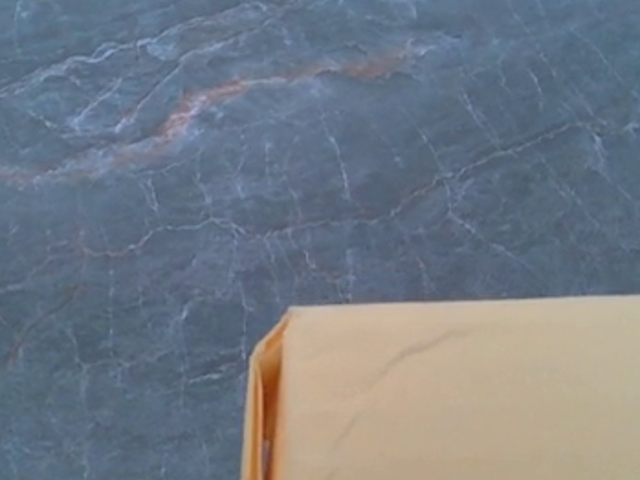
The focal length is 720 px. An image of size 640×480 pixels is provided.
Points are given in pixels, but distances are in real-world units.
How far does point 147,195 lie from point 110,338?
45mm

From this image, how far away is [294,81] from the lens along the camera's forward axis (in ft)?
0.76

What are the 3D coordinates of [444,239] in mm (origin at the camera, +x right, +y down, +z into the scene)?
(35, 0, 212)

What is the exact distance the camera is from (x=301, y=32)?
240mm

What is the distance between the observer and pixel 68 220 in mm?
203

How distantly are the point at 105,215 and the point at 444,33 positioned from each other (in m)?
0.12

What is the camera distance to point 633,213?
221 mm

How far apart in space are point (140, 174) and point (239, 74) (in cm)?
4.7

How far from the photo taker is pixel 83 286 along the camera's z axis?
0.20 metres

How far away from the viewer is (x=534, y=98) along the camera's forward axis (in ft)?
0.78

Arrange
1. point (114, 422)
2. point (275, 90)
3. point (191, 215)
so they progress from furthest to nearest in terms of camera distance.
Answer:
point (275, 90) > point (191, 215) > point (114, 422)

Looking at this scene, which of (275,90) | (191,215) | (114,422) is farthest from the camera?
(275,90)

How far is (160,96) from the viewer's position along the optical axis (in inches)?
8.85

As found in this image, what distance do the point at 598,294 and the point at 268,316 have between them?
9.3 centimetres

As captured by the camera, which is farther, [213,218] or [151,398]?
[213,218]

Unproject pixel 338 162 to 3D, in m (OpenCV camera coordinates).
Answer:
(0.005, -0.023, 0.220)

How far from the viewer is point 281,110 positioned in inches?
8.91

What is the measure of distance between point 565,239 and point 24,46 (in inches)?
6.96

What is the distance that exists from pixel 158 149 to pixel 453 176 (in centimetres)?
8.9

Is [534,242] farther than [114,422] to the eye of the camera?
Yes

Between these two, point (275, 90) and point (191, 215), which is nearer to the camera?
point (191, 215)

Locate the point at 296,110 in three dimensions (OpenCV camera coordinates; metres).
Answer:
(-0.008, -0.040, 0.227)

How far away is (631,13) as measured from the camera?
255 millimetres
